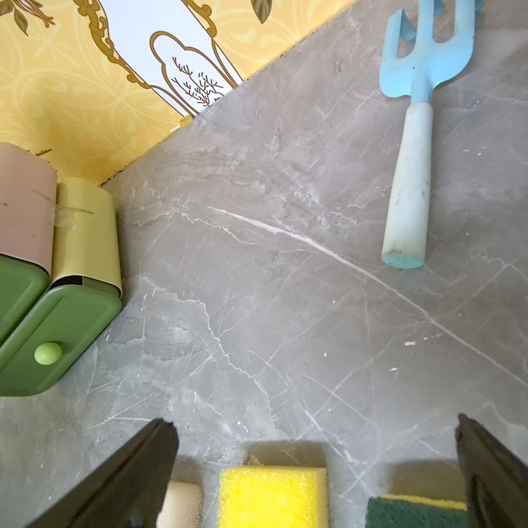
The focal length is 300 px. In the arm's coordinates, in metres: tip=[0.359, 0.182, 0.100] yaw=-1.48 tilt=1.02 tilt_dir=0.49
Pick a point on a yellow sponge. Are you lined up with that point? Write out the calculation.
Yellow sponge: pixel (269, 496)
Going straight down, the gripper lands at: (399, 428)
Offset right in the image ≈ -0.078 m
Offset up in the image ≈ -0.035 m
Image right, in the arm's axes = (cos(yaw), sin(yaw)) = (cos(-1.48), sin(-1.48)) = (0.091, -0.996)
Image up, in the arm's axes = (-sin(yaw), cos(yaw)) = (0.996, 0.091)
Move = offset right × image right + offset up × image up = -0.078 × (0.091, -0.996) + (-0.035) × (0.996, 0.091) = (-0.042, 0.075) m
Target = tip + move = (0.359, 0.182) + (-0.042, 0.075) = (0.317, 0.257) m
Distance to move = √((-0.042)² + 0.075²) = 0.086 m
Lined up (within 0.02 m)? 0.086 ≥ 0.02, so no
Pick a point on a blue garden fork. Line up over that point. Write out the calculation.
Blue garden fork: pixel (413, 74)
Going straight down, the gripper lands at: (399, 428)
Offset right in the image ≈ 0.046 m
Offset up in the image ≈ 0.210 m
Image right, in the arm's axes = (cos(yaw), sin(yaw)) = (cos(-1.48), sin(-1.48)) = (0.091, -0.996)
Image up, in the arm's axes = (-sin(yaw), cos(yaw)) = (0.996, 0.091)
Move = offset right × image right + offset up × image up = 0.046 × (0.091, -0.996) + 0.210 × (0.996, 0.091) = (0.213, -0.027) m
Target = tip + move = (0.359, 0.182) + (0.213, -0.027) = (0.572, 0.155) m
Distance to move = √(0.213² + (-0.027)²) = 0.215 m
Lined up before moving (within 0.02 m)? 0.215 ≥ 0.02, so no
